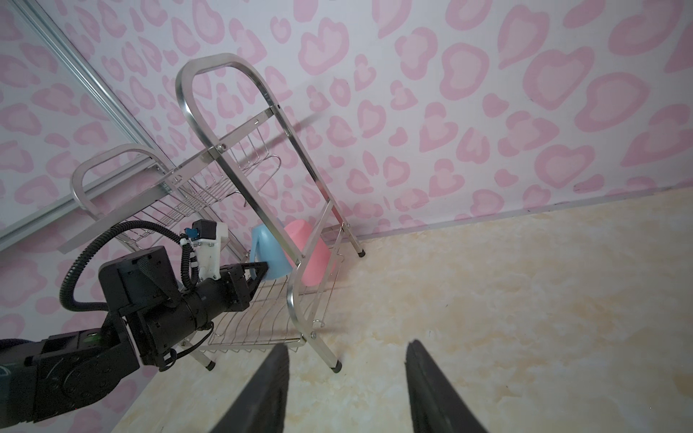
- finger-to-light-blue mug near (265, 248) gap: 0.416 meters.
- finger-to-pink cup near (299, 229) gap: 0.356 meters.
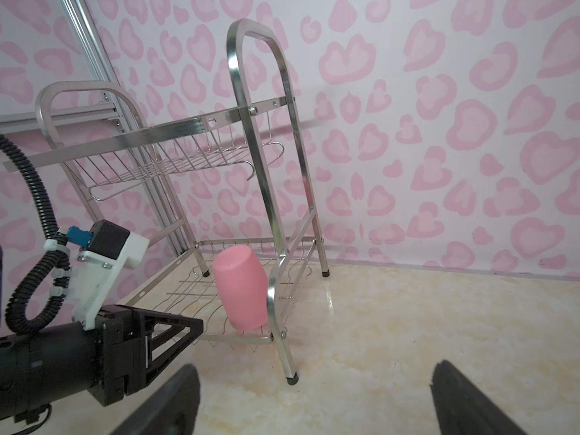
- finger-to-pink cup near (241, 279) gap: 0.284 meters.
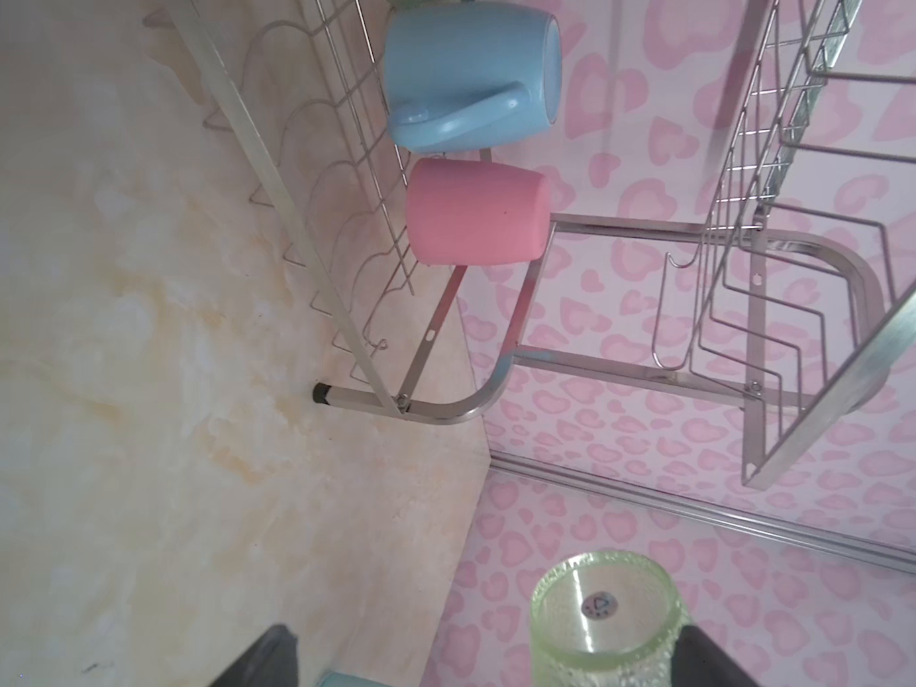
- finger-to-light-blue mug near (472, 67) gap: 0.298 meters.
